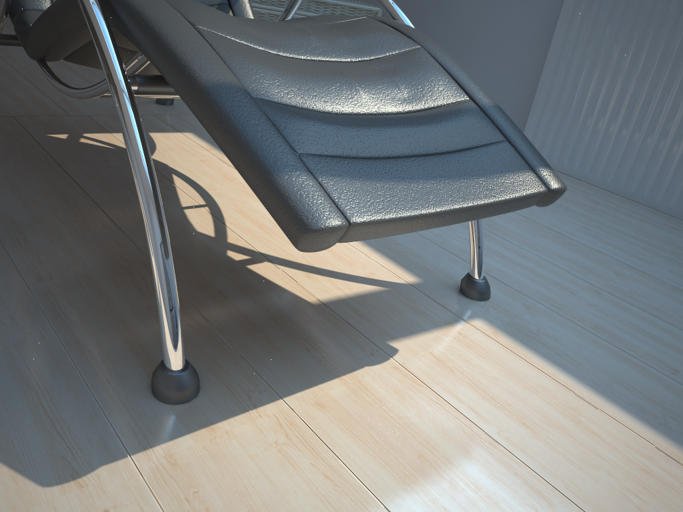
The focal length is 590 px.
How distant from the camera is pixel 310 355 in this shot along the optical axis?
3.54 feet

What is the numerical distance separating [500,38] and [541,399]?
2266mm

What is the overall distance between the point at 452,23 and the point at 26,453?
2902 mm

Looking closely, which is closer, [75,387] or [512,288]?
[75,387]

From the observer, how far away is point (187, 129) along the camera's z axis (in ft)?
7.38

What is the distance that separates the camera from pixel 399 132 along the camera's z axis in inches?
39.4

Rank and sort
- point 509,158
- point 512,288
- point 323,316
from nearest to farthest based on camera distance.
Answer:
point 509,158 < point 323,316 < point 512,288

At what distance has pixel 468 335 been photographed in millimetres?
1234

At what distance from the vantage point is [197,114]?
84 cm

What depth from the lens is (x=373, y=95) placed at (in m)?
1.08

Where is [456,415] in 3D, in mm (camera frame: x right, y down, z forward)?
(194, 268, 997)

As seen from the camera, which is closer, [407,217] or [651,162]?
[407,217]

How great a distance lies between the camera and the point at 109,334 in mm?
1035

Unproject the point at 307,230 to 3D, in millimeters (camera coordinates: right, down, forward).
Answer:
(-43, -32, 732)

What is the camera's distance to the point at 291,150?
81cm

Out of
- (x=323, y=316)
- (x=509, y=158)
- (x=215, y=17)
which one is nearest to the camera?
(x=215, y=17)

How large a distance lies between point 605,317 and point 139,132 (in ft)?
3.69

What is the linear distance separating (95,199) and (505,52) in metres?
2.13

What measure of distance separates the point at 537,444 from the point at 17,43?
5.62ft

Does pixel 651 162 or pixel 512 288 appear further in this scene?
pixel 651 162

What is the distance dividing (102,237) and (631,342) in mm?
1221

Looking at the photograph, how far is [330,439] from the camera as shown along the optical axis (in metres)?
0.89

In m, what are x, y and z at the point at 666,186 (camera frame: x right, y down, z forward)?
(1.26, -0.27, 2.29)
